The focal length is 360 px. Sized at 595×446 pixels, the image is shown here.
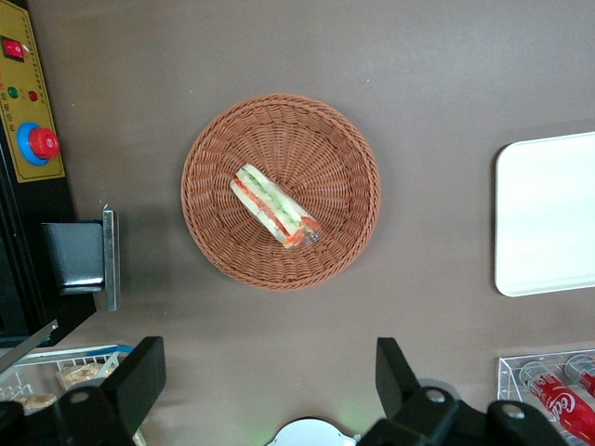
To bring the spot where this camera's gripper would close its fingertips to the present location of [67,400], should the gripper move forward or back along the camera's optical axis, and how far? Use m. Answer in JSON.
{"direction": "back", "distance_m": 0.062}

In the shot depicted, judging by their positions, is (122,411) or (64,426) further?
(122,411)

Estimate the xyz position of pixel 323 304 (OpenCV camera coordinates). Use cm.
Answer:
(4.2, 13.5, 63.7)

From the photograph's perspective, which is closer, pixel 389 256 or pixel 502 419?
pixel 502 419

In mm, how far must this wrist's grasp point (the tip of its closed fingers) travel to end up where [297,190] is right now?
416

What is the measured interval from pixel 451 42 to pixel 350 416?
677mm

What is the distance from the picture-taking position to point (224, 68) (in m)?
0.534

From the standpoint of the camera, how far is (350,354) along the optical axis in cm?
66.4

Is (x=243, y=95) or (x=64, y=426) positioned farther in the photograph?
(x=243, y=95)

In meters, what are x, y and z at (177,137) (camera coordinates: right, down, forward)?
(-0.192, -0.140, 0.561)

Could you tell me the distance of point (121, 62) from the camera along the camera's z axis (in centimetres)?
53.2

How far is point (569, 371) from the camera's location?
2.188 ft

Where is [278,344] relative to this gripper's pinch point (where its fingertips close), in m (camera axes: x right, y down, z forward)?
(-0.027, 0.160, 0.495)

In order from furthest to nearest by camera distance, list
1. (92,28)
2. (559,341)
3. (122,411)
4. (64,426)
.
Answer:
(559,341) > (92,28) > (122,411) > (64,426)

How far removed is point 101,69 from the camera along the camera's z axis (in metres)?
0.534

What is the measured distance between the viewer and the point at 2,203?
1.434ft

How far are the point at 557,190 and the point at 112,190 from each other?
0.722 m

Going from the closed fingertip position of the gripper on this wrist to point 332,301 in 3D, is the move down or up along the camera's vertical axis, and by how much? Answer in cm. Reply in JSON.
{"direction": "down", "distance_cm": 7.7}

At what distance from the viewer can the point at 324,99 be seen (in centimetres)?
54.6

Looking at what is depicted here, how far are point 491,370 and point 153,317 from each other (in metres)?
0.631

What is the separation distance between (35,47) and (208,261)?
396mm

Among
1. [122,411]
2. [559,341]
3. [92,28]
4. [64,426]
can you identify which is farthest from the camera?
[559,341]

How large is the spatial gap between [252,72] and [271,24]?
72 mm

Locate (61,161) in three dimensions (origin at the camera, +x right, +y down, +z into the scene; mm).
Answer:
(-376, -105, 566)

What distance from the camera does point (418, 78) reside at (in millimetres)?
538

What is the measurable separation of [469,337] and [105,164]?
2.279ft

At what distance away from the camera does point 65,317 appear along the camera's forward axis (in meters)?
0.540
